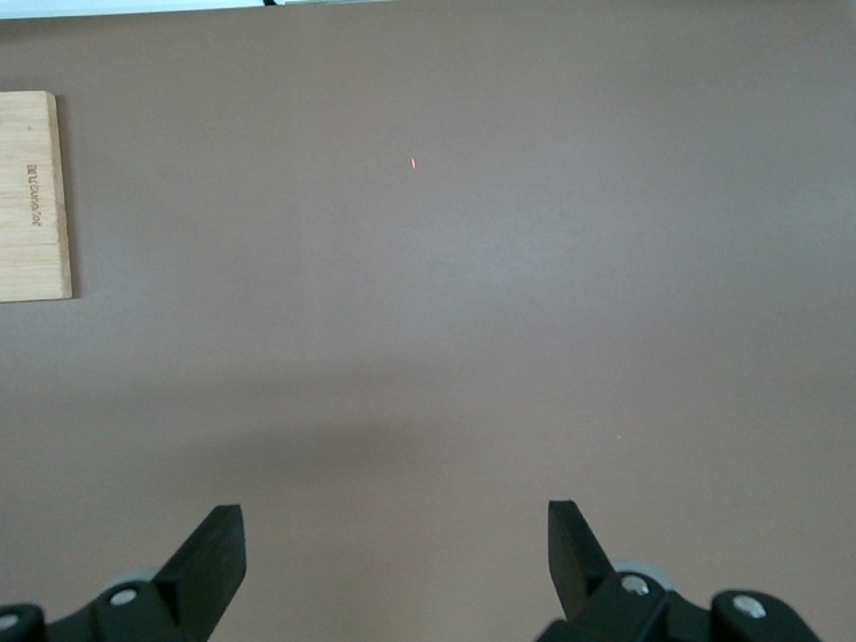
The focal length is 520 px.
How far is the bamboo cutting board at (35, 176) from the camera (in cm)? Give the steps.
Physical size ≈ 23.6 cm
Edges: (35, 91), (35, 298)
Apparent size = 298 - 91 = 207 px
Depth = focal length × physical size / apparent size = 520 × 23.6 / 207 = 59.3 cm
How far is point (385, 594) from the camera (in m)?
0.637
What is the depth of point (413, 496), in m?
0.632
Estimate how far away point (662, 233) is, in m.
0.620
